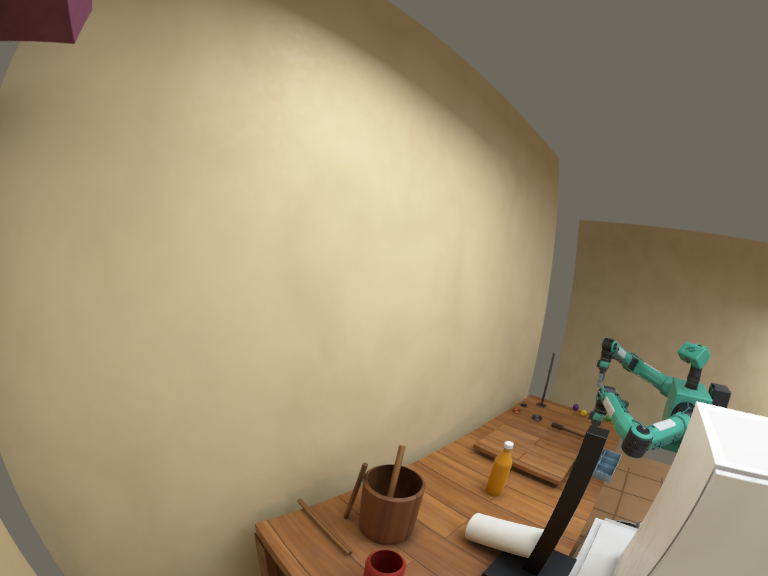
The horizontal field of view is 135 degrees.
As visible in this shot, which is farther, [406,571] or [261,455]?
[261,455]

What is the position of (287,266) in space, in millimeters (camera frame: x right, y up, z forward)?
(-239, 53, 781)

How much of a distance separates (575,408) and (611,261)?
2.73 meters

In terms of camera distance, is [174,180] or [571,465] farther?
[571,465]

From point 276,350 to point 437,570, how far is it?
737 millimetres

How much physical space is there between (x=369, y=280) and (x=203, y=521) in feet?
2.94

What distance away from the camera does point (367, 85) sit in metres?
0.85

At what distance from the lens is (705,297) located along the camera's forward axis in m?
2.53

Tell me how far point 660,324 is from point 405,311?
3.85m

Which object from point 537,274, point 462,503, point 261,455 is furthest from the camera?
point 537,274

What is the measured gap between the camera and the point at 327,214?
2.743 feet

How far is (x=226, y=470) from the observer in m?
0.71

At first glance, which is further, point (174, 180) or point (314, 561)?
point (314, 561)

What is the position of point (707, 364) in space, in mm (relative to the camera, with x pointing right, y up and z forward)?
(3891, -920, 2441)

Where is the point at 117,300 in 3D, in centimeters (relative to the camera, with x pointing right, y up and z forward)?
(-54.7, -2.6, 51.1)

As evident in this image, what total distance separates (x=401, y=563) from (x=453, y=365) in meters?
0.90

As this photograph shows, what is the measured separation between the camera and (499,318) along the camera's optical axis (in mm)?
1597

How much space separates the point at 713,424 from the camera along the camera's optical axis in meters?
0.40

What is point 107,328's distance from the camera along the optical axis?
1.636 feet

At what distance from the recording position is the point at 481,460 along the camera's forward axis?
119.9cm

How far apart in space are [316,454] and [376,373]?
1.094 feet

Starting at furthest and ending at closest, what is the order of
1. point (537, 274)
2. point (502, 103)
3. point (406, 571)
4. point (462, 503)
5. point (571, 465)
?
point (537, 274) → point (502, 103) → point (571, 465) → point (462, 503) → point (406, 571)

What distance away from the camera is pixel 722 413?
0.44 m
